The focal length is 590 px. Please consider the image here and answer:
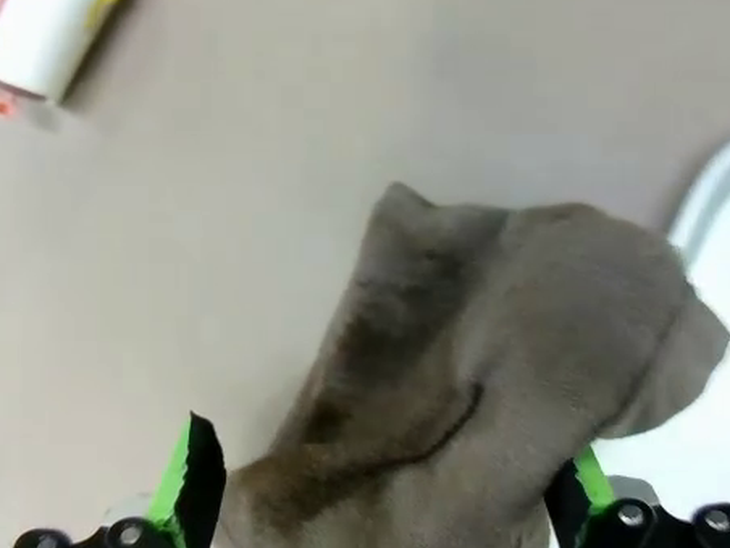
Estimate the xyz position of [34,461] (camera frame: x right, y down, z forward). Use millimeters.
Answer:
(-181, 105, 279)

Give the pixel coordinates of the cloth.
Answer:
(485, 385)

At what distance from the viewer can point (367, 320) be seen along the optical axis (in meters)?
0.22

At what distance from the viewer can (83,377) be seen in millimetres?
271

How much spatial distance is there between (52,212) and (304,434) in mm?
179

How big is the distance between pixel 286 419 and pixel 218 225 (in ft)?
0.29

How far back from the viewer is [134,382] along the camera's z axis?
26.2cm

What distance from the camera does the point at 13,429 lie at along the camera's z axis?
0.28 m

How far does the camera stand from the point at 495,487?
0.412 ft

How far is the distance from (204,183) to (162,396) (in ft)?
0.33

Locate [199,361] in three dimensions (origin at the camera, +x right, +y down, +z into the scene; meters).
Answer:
(-0.073, 0.039, 0.253)

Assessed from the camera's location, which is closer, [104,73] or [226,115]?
[226,115]

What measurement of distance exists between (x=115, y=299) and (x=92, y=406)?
0.06 metres

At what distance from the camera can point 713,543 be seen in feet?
0.28

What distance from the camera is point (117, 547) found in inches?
3.67

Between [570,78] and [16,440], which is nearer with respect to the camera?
[570,78]

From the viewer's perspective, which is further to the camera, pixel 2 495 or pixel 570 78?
pixel 2 495

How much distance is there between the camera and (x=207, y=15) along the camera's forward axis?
0.859 feet
